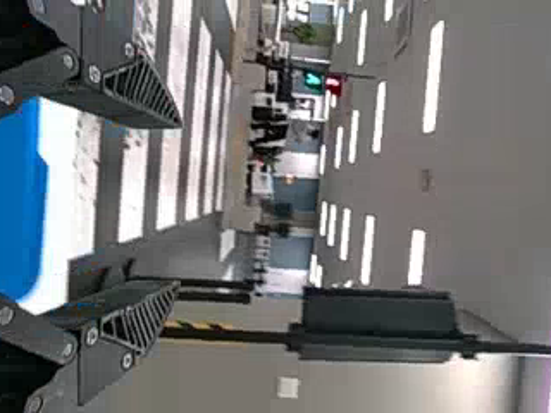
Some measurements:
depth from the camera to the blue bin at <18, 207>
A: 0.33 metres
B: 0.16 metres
A
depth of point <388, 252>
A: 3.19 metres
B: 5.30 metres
B
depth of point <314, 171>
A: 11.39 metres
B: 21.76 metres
A
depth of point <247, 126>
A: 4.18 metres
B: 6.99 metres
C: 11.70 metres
B
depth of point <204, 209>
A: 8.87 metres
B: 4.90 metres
B
